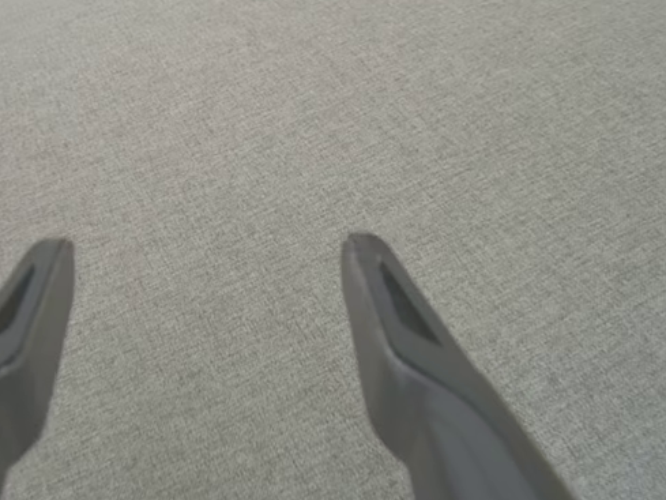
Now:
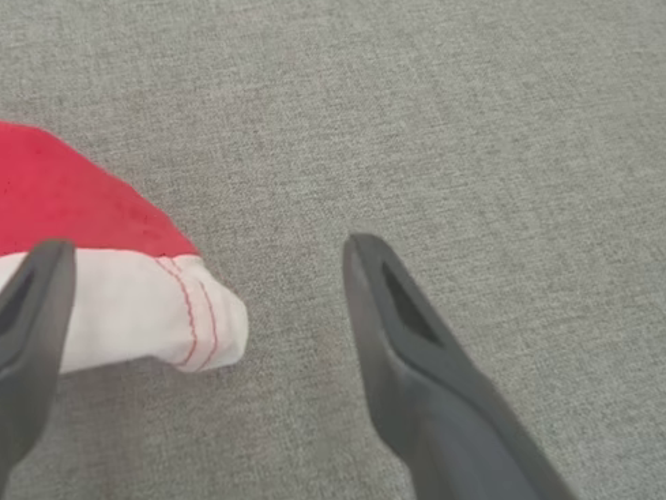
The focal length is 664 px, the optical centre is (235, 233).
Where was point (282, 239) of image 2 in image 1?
[238, 183]
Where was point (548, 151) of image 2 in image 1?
[426, 81]
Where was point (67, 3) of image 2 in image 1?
[62, 92]
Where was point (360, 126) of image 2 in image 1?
[283, 103]
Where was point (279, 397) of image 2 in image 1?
[254, 277]
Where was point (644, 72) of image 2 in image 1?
[492, 15]
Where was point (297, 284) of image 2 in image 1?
[254, 207]
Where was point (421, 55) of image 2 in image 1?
[321, 51]
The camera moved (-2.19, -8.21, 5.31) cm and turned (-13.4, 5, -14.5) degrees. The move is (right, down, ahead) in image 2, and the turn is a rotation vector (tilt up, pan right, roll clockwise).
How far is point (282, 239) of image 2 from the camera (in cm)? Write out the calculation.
Same point in image 1: (238, 183)
Lens distortion: small
With the camera's turn undone = (238, 183) rotated by (13.4, -5, 14.5) degrees = (212, 17)
Parallax in y = 17 - 239 = -222 px
Pixels from centre = 17 - 233 = -216 px
Depth = (focal length · move down - pixels from centre · move ahead) / parallax = (664 · (-8.21) - (-216) · 5.31) / (-222) = (-5451.44 - (-1146.96)) / (-222) = -4304.48 / (-222) = 19.4 cm
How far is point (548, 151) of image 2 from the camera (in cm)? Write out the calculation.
Same point in image 1: (426, 81)
Lens distortion: small
With the camera's turn undone = (426, 81) rotated by (13.4, -5, 14.5) degrees = (430, -37)
Parallax in y = -37 - 151 = -188 px
Pixels from centre = -37 - 233 = -270 px
Depth = (focal length · move down - pixels from centre · move ahead) / parallax = (664 · (-8.21) - (-270) · 5.31) / (-188) = (-5451.44 - (-1433.7)) / (-188) = -4017.74 / (-188) = 21.4 cm
